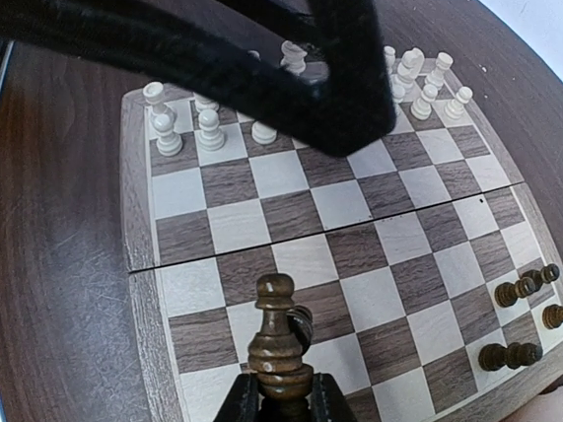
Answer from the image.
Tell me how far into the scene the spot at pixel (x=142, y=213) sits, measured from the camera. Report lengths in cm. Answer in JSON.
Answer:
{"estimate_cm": 18.3}
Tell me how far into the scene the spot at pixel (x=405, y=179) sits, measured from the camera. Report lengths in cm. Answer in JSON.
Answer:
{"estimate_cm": 20.6}
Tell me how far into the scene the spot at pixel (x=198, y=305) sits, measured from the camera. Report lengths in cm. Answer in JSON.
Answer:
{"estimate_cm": 16.3}
